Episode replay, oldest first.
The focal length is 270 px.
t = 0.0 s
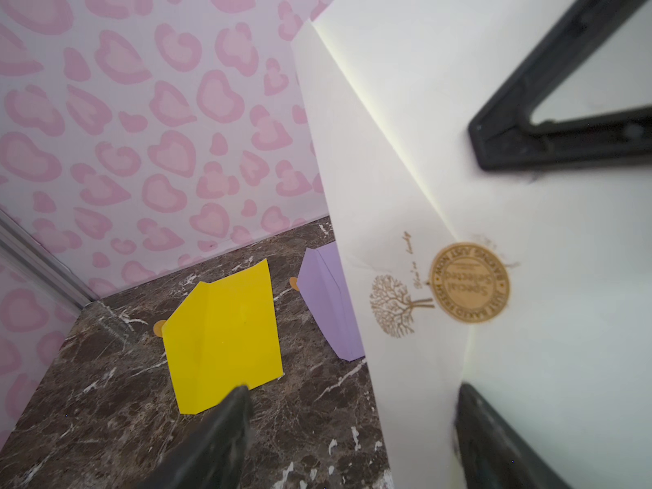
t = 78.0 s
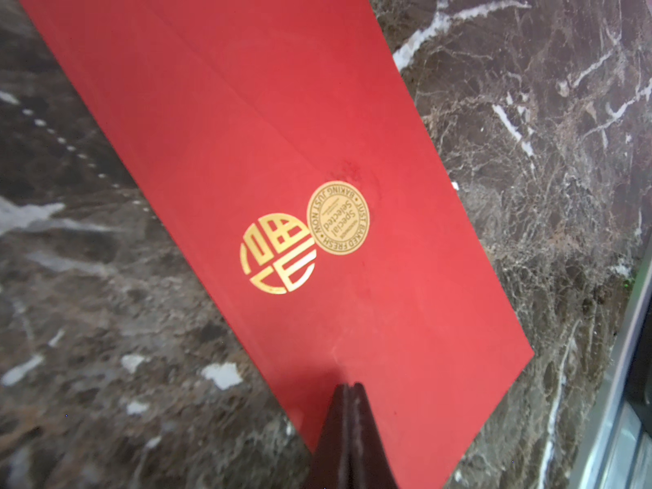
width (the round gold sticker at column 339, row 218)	24 mm
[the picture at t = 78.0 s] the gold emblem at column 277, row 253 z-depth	92 mm
